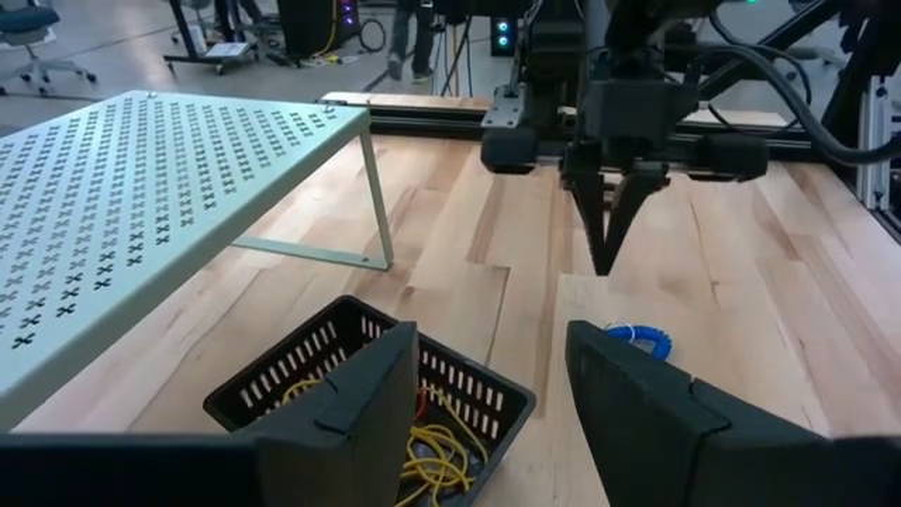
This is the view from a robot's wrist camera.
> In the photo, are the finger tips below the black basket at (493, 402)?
No.
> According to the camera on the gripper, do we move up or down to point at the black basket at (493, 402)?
Should be down.
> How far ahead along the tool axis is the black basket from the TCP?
12 centimetres in the pointing direction.
